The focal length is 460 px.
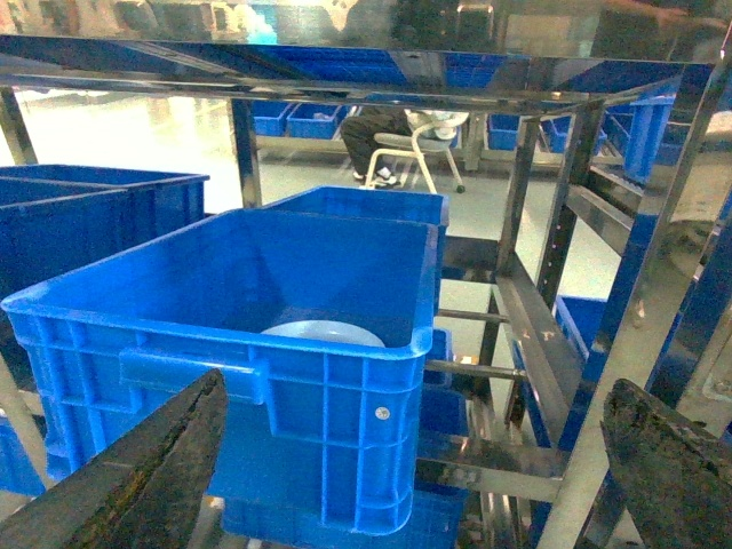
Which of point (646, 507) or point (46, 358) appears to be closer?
point (646, 507)

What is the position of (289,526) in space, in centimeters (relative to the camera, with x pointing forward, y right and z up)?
(80.0, -14.9, -42.6)

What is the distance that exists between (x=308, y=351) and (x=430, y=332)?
0.293ft

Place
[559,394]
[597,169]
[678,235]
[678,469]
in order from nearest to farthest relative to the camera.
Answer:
[678,469] < [678,235] < [559,394] < [597,169]

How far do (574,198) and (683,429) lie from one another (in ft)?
3.108

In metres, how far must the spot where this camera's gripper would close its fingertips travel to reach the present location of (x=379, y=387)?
0.216

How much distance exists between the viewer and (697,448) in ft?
0.250

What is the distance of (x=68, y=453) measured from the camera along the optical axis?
1.226 ft

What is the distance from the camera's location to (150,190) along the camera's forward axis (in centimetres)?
96.1

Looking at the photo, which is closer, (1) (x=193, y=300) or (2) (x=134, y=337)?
(2) (x=134, y=337)

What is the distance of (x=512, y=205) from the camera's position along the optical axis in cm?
106.8

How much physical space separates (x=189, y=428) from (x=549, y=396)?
0.591 meters

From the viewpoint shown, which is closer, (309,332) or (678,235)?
(678,235)

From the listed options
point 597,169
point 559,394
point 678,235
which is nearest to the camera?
point 678,235

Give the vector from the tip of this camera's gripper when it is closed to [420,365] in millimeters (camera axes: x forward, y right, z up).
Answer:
(214, 22, -33)

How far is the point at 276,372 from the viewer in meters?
0.315

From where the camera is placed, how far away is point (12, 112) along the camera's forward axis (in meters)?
1.147

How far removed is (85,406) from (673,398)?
504 mm

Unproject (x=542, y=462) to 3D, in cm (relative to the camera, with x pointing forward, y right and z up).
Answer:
(46.8, 17.2, -18.3)

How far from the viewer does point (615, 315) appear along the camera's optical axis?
1.192 ft

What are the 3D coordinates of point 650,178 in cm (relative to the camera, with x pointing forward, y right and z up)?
(32.7, 19.8, 7.6)

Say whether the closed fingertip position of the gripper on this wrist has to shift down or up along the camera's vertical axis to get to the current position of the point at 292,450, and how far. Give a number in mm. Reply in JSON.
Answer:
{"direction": "down", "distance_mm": 101}

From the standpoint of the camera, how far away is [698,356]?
0.390 m

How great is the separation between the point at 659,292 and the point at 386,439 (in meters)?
0.229

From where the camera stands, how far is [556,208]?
40.17 inches

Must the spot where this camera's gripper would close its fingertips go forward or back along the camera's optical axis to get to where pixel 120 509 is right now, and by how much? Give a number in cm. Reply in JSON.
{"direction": "back", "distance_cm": 3.7}

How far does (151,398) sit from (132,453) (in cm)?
31.0
